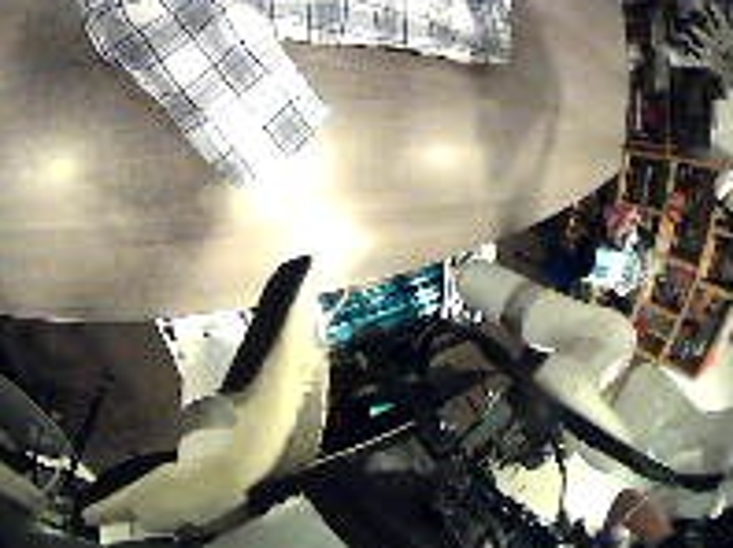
Input: Can you tell how far the surface at (186,135) is from the camera?
Output: 16.9 centimetres.
Input: Can you tell how far the surface at (146,94) is from the camera?
Output: 15.4 centimetres.
Input: Can you tell how far the surface at (531,216) is from the camera?
Output: 43.6 centimetres.
Input: Can you tell how far the surface at (190,349) is from the camera?
Output: 33.7 centimetres.
Input: Can you tell how far the surface at (494,109) is from the camera?
Output: 30.7 centimetres.
